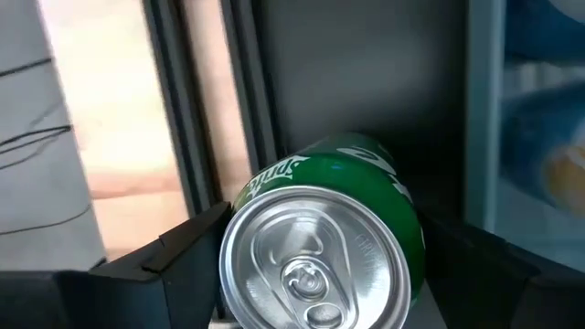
what depth is the spot at <186, 134> at -> 20.4 centimeters
What distance is the spot at <426, 269> from the camera at? -> 9.3 centimeters
What's the camera's distance to the spot at <382, 142>? -> 18.6 centimeters
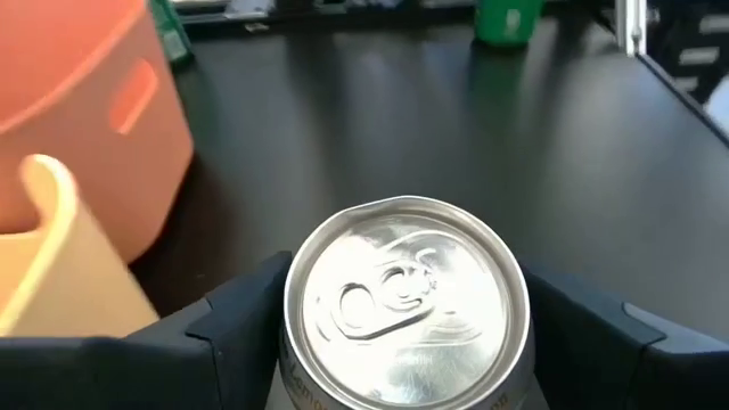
what depth is the spot at <672, 375> at -> 5.5 centimeters
What distance is the spot at <229, 38> from the camera at? -> 46.1 centimeters
What's the camera's distance to the spot at <603, 181>? -> 26.8 centimeters
